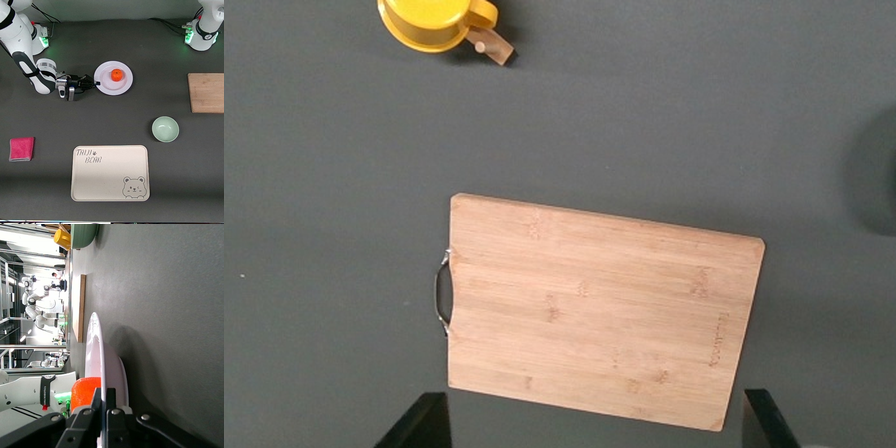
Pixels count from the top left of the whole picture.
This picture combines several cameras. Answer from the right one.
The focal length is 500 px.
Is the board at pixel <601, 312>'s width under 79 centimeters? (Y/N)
Y

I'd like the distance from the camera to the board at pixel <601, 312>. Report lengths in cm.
55.4

